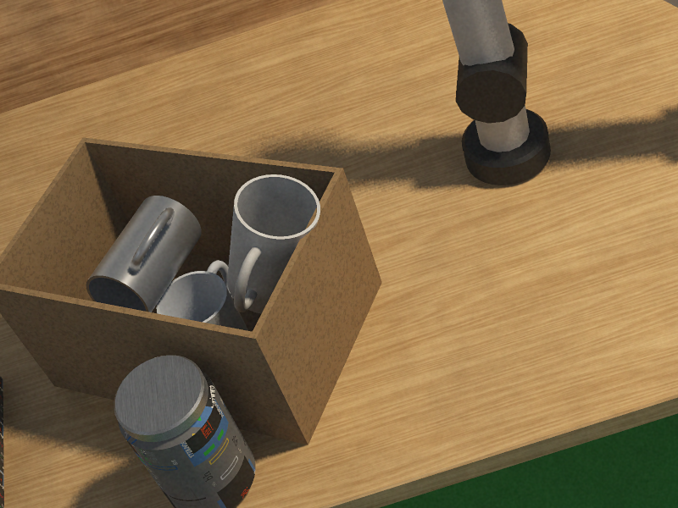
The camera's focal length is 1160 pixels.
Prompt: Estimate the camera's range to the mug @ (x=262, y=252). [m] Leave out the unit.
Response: 1.042

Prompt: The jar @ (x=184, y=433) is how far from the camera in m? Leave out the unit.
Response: 0.978

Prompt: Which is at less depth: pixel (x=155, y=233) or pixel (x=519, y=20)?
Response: pixel (x=155, y=233)

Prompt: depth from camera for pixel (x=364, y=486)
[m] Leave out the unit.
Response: 1.054

